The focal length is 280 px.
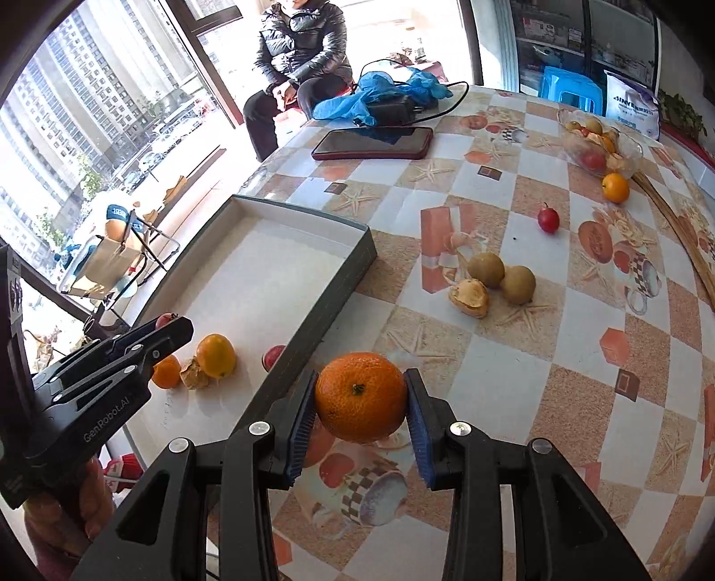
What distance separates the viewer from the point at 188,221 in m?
1.478

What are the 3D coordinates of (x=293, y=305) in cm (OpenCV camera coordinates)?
(-5.8, -0.1, 23.3)

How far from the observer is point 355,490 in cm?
15.3

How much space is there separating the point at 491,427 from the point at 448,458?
0.108 metres

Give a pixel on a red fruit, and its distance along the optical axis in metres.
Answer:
(548,219), 0.189 metres

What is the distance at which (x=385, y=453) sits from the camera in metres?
0.161

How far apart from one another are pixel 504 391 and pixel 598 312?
105mm

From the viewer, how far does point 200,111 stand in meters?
1.451

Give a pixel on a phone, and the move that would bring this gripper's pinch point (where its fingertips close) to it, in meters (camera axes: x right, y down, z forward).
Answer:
(373, 143), offset (0.016, -0.248, 0.187)

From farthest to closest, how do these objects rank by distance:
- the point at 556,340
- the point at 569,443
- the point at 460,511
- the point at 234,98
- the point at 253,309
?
the point at 234,98
the point at 253,309
the point at 556,340
the point at 569,443
the point at 460,511

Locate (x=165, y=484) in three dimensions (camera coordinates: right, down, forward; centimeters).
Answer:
(-5.1, 4.7, 4.7)

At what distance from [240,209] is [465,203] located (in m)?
0.265

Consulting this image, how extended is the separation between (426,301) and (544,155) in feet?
0.846

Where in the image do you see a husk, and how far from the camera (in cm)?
(469, 298), 17.3 cm

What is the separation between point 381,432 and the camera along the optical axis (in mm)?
96

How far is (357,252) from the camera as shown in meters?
0.206

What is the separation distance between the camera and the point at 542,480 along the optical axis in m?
0.048

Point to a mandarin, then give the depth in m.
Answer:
(360, 397), 0.094 m

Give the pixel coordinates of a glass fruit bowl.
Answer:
(601, 148)

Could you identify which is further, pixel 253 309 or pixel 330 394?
pixel 253 309

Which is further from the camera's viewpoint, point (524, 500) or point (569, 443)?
point (569, 443)

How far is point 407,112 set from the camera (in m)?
0.317
